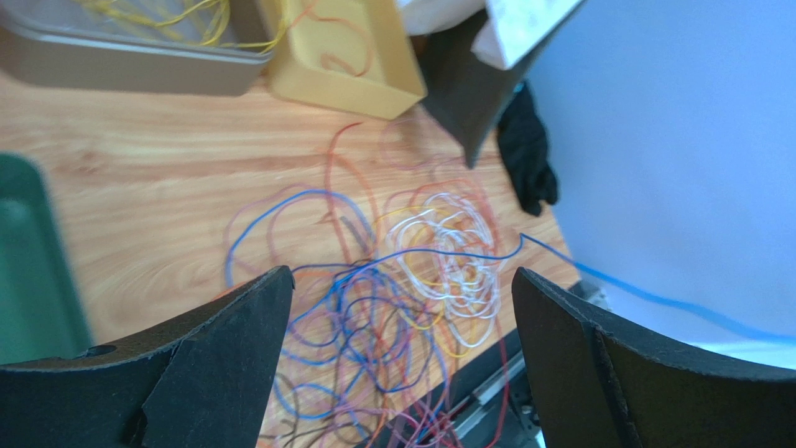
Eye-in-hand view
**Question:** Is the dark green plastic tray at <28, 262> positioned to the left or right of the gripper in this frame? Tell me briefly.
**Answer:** Going by the photo, left.

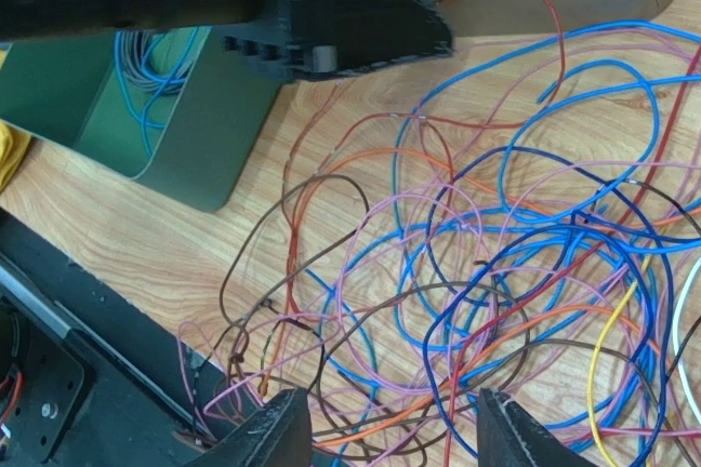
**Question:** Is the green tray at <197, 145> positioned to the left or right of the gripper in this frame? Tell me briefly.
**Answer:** Going by the photo, left.

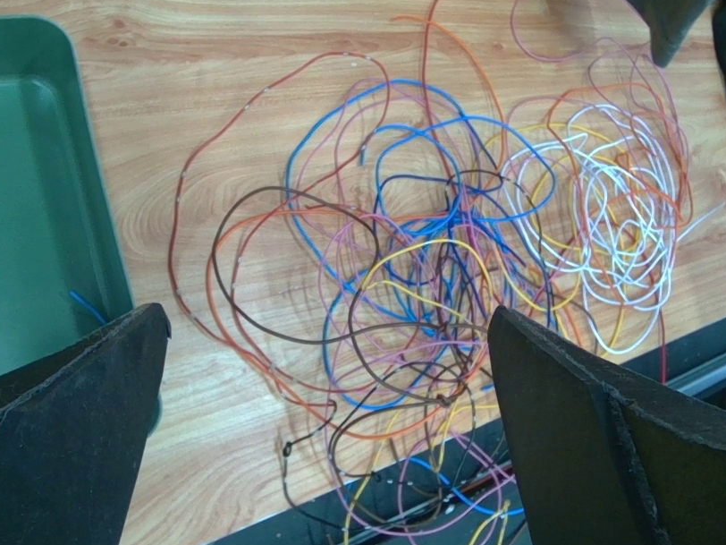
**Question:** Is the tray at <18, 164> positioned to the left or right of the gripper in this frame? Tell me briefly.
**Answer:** Going by the photo, left.

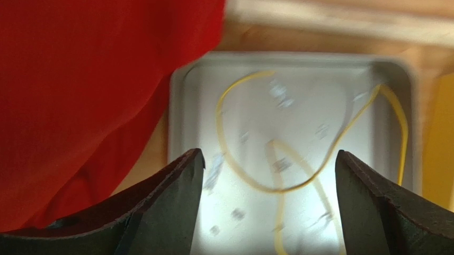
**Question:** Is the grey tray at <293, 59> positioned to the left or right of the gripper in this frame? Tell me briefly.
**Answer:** Going by the photo, right.

